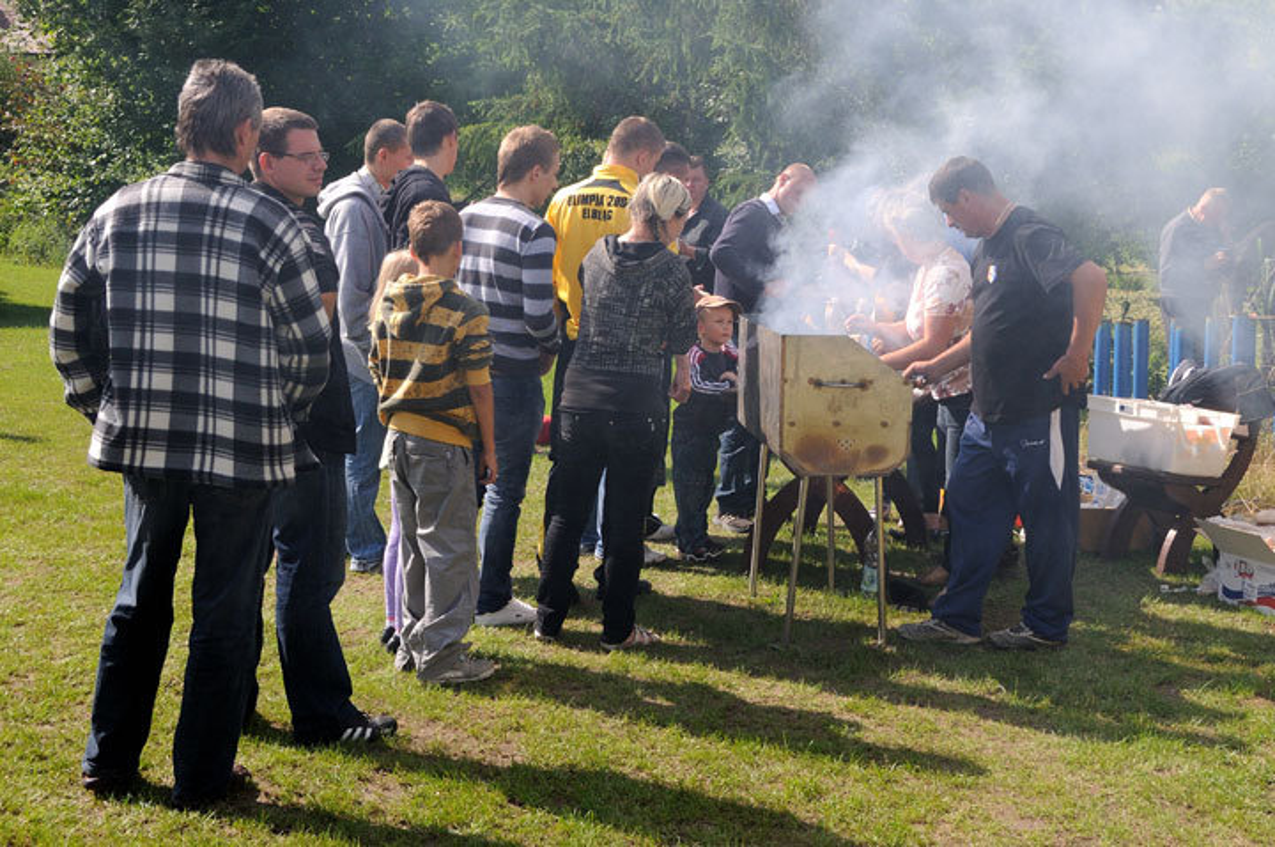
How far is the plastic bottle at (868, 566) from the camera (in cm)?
577.3
